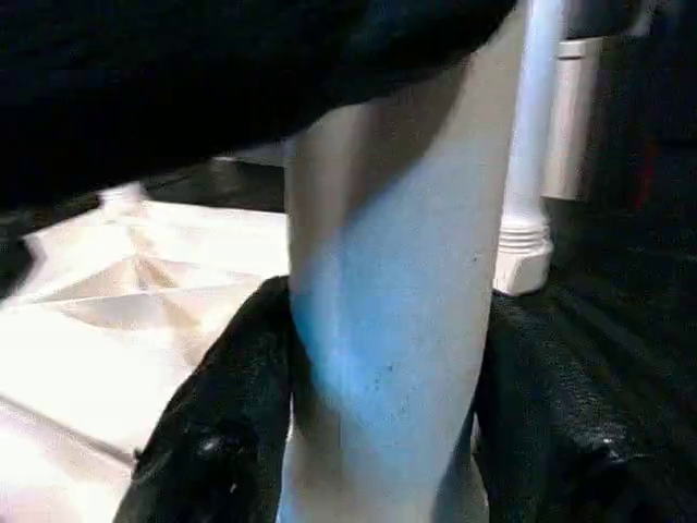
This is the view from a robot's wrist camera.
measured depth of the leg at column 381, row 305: 7.4 centimeters
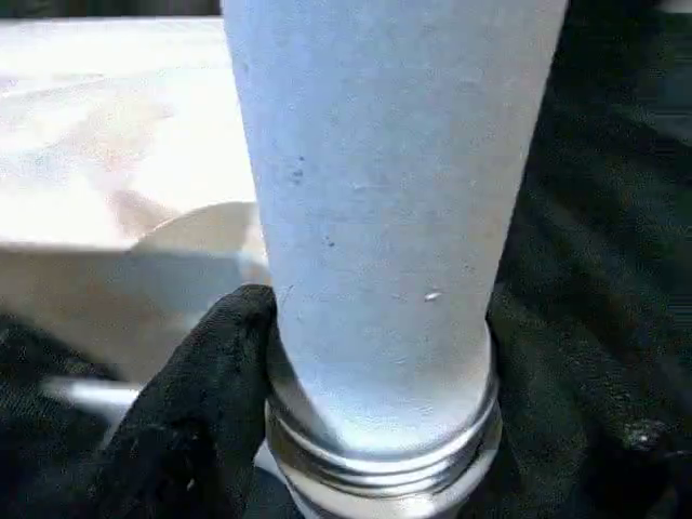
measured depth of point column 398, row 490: 8.4 centimeters
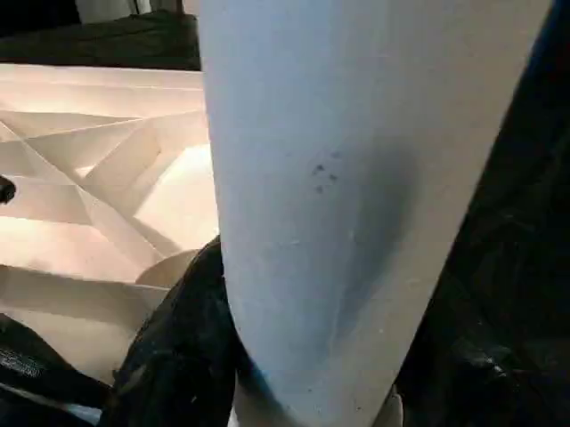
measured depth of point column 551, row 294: 19.2 centimeters
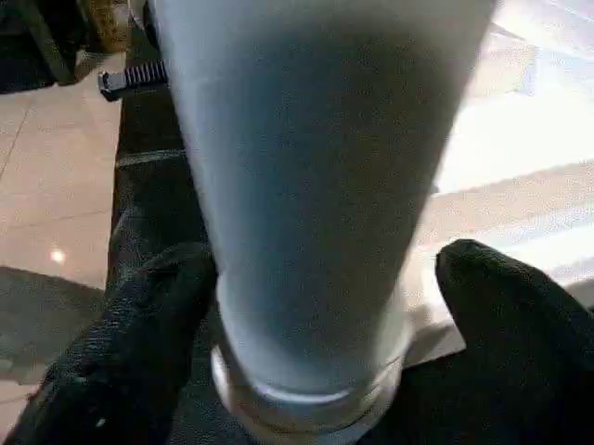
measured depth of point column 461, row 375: 14.2 centimeters
